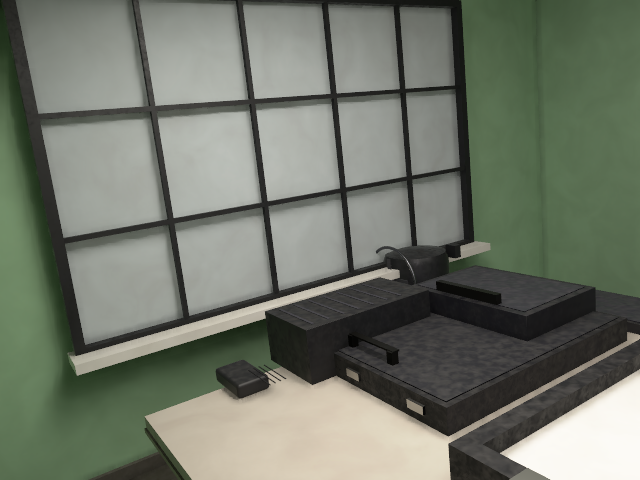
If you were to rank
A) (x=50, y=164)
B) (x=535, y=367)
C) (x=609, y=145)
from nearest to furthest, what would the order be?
(x=535, y=367) < (x=50, y=164) < (x=609, y=145)

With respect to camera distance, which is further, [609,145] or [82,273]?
[609,145]

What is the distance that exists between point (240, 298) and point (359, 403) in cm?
145.4

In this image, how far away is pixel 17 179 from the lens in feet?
9.944

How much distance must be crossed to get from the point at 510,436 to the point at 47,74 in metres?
2.892

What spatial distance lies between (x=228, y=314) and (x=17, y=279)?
1245 millimetres

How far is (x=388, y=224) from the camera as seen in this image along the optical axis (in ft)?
14.580

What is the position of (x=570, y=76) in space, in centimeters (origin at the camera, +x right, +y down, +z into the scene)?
(231.7, -151.3, 508.3)

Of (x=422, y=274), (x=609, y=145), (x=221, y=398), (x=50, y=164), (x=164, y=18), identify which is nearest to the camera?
(x=221, y=398)

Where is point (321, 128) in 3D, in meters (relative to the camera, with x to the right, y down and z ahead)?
(0.011, -0.812, 4.001)

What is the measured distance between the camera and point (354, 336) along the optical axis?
9.455 ft

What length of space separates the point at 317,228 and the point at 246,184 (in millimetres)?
662

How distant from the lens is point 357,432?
2.343 m

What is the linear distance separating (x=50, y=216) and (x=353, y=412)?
1.931 meters

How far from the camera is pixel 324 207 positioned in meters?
4.088

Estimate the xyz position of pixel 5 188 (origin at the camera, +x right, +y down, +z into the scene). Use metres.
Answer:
(-1.719, -0.282, 3.004)

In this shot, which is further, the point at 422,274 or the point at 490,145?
the point at 490,145

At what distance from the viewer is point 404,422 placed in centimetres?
238.1

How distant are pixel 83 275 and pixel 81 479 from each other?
1285 mm

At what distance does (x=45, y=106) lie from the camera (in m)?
3.015

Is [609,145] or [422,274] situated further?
[609,145]

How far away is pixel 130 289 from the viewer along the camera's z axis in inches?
132.73

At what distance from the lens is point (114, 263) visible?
3303 millimetres
